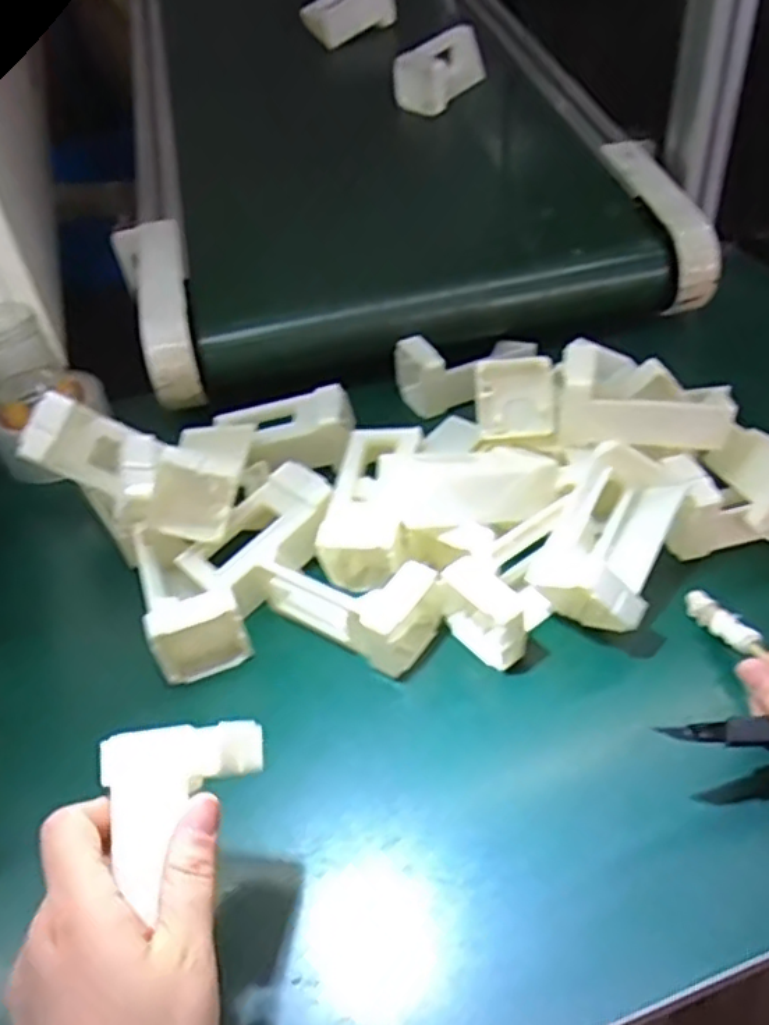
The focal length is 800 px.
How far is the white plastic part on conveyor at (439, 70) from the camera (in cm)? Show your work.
Edge pixels: (394, 97), (480, 50)
Physical size ≈ 10.1 cm
Size in pixels = √((480 − 394)² + (97 − 50)²) = 98 px
Depth = focal length × physical size ÷ size in pixels = 800 × 10.1 ÷ 98 = 82.4 cm
